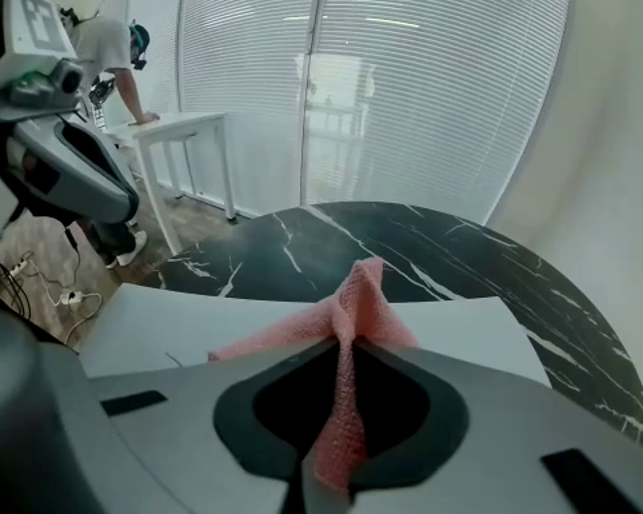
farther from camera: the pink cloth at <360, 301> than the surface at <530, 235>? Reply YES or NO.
NO
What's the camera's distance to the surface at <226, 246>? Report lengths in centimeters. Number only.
25.9
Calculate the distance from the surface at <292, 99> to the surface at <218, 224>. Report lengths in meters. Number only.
1.027
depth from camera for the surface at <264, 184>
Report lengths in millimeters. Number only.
1291
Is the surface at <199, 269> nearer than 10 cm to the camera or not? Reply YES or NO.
NO
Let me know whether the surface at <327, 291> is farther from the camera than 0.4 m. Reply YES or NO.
NO
